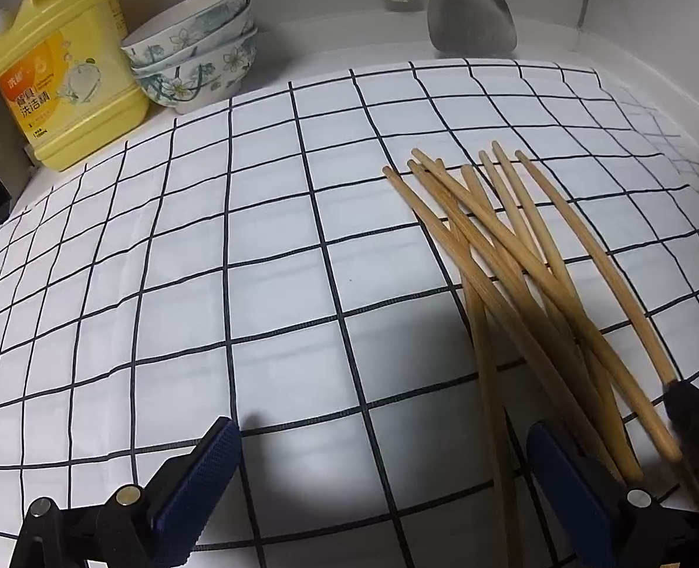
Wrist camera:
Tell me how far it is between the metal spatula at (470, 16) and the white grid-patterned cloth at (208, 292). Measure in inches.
13.0 in.
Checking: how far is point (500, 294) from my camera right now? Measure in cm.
13.9 cm.
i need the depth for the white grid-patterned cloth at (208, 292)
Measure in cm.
15.6 cm.
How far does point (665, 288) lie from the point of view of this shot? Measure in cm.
13.4 cm.
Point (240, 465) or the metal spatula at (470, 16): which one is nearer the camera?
Point (240, 465).
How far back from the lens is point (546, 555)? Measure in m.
0.080 m.
